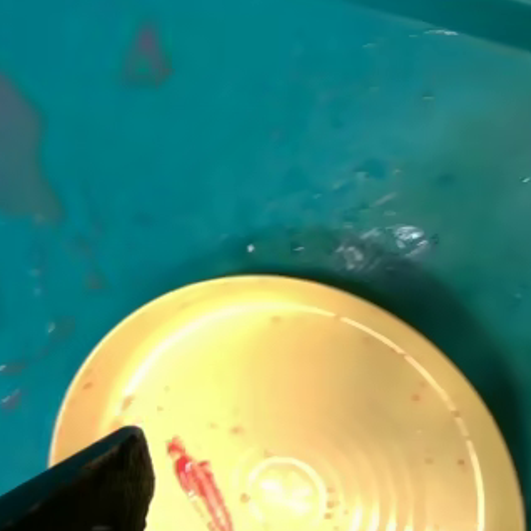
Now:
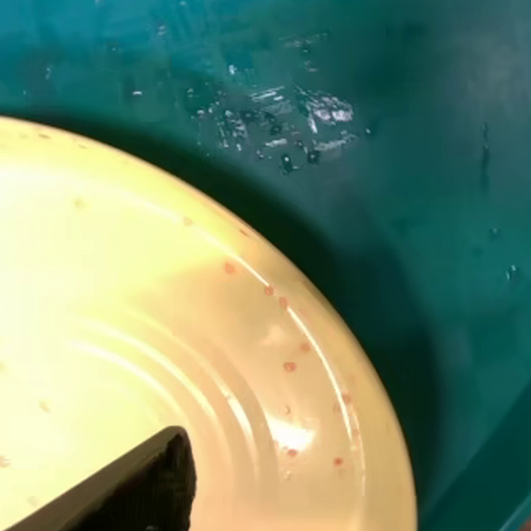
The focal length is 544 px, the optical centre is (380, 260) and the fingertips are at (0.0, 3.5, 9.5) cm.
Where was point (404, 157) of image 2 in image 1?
[458, 250]
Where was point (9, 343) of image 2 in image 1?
[243, 414]
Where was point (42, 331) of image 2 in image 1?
[263, 400]
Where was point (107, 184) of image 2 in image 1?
[291, 301]
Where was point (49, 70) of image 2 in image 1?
[250, 247]
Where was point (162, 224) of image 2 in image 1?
[322, 321]
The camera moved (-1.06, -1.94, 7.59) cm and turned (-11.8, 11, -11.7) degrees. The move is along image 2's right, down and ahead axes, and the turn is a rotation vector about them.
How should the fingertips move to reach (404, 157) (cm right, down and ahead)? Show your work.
Match in image 1: (458, 250)
Lens distortion: small
Without the rotation = (458, 250) rotated by (11.8, -11, 11.7) degrees = (366, 143)
Disparity in x = 366 - 404 = -38 px
Pixels from centre = 366 - 380 = -14 px
Depth = (focal length * move right - pixels from centre * move ahead) / disparity = (544 * (-1.06) - (-14) * 7.59) / (-38) = (-576.64 - (-106.26)) / (-38) = -470.38 / (-38) = 12.4 cm
Right of the camera = (x - centre x) * depth / focal length = (404 - 380) * 12.4 / 544 = 0.5 cm
Down from the camera = (y - centre y) * depth / focal length = (157 - 260) * 12.4 / 544 = -2.3 cm
Offset = (right, down, depth) - fingertips = (0.5, -2.3, 12.4) - (0.0, 3.5, 9.5) = (0.5, -5.8, 2.9) cm
Between the fingers? no
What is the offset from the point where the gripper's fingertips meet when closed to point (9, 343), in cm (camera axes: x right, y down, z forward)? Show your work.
Match in image 1: (243, 414)
Lens distortion: small
Without the rotation = (243, 414) rotated by (11.8, -11, 11.7) degrees = (113, 263)
Disparity in x = 113 - 9 = 104 px
Pixels from centre = 113 - 380 = -267 px
Depth = (focal length * move right - pixels from centre * move ahead) / disparity = (544 * (-1.06) - (-267) * 7.59) / 104 = (-576.64 - (-2026.53)) / 104 = 1449.89 / 104 = 13.9 cm
Right of the camera = (x - centre x) * depth / focal length = (9 - 380) * 13.9 / 544 = -9.5 cm
Down from the camera = (y - centre y) * depth / focal length = (343 - 260) * 13.9 / 544 = 2.1 cm
Offset = (right, down, depth) - fingertips = (-9.5, 2.1, 13.9) - (0.0, 3.5, 9.5) = (-9.5, -1.4, 4.4) cm
Between the fingers? no
